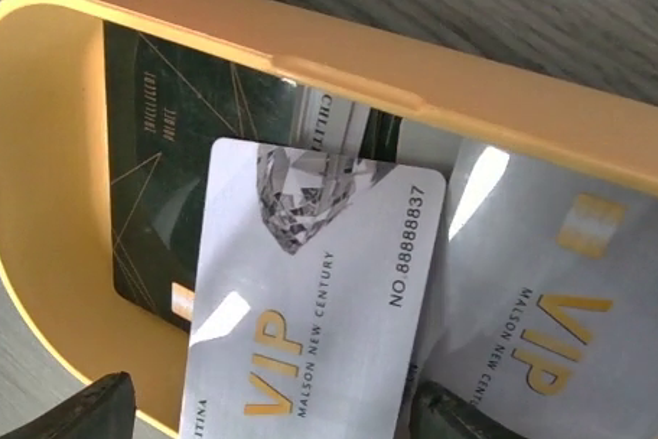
Question: Which thirds line would the VIP credit card at [602, 290] have to cross the centre of the frame to reach: right or left?
Answer: Left.

Question: If I stand where the camera is, which way do I move my hand to go from the VIP credit card at [602, 290] to the tucked VIP card at [322, 220], left or right?
Answer: Left.

